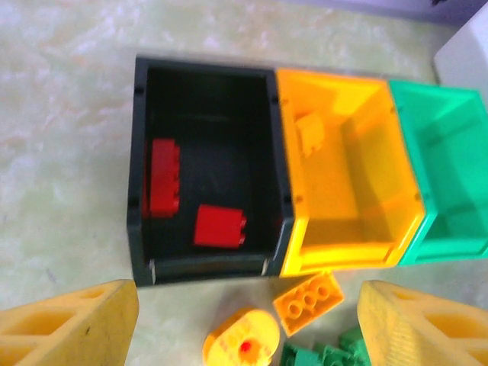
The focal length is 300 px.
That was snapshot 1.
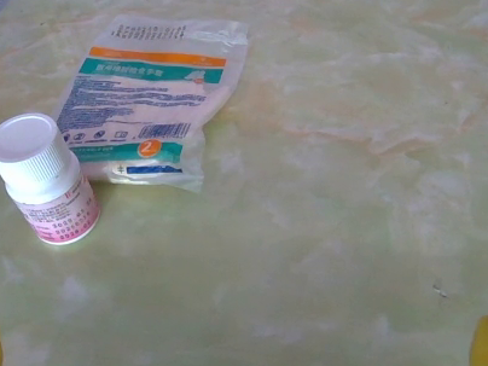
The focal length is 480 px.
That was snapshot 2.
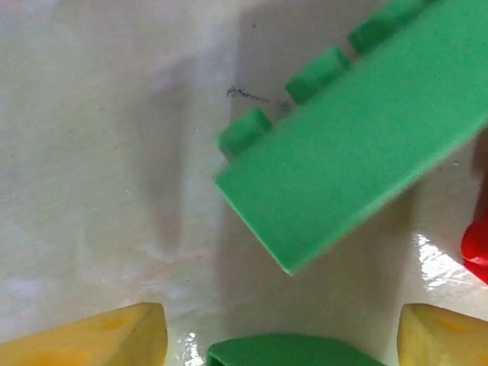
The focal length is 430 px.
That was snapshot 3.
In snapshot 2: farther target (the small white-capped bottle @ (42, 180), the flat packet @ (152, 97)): the flat packet
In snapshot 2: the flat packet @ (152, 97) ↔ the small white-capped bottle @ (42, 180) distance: 89mm
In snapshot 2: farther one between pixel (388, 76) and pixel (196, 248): pixel (388, 76)
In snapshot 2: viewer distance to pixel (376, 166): 217mm
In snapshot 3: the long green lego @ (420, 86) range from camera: 61mm
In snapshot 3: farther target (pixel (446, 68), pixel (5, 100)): pixel (5, 100)
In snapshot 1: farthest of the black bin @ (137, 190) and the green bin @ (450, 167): the green bin
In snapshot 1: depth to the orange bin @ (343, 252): 268mm
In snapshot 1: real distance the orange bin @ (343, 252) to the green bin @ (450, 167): 197mm
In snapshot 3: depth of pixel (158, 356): 89mm
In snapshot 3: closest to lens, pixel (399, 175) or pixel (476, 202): pixel (399, 175)
